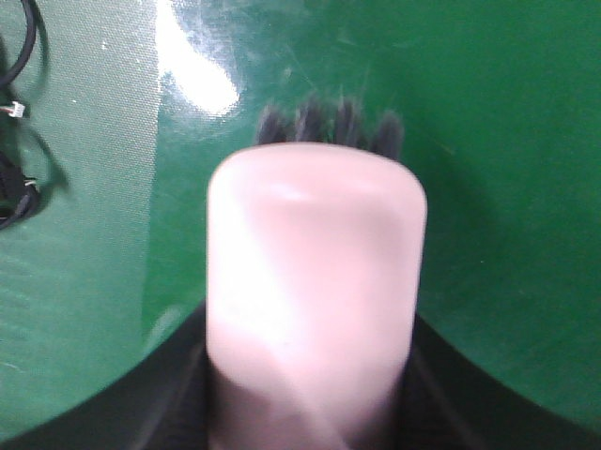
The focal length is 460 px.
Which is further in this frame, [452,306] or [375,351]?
[452,306]

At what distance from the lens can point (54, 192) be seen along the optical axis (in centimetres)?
23.2

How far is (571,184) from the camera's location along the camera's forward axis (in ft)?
0.686

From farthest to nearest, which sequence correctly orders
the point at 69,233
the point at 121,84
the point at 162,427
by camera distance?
the point at 69,233
the point at 121,84
the point at 162,427

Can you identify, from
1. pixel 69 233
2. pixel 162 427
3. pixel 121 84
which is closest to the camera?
pixel 162 427

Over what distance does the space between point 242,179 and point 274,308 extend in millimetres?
23

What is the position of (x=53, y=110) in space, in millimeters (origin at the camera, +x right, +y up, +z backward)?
(-115, 47, -222)

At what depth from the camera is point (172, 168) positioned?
0.223m

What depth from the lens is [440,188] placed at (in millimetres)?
215

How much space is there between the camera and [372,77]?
8.04 inches

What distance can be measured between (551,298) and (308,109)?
147mm

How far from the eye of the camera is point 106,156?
0.225 m

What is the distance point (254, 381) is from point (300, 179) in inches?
1.50

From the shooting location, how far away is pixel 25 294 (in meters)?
0.248

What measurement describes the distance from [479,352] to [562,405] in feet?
0.173

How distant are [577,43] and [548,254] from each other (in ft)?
0.307

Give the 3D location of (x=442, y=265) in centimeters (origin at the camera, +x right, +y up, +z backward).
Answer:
(7.0, -2.7, -22.5)

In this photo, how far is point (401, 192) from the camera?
0.087 meters

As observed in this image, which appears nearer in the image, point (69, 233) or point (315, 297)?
point (315, 297)

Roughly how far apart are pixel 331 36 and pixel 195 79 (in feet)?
0.209

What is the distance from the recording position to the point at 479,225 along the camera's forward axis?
0.714 feet

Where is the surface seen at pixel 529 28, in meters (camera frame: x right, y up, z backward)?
(0.097, 0.076, -0.196)

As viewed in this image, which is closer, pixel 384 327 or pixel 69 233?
pixel 384 327
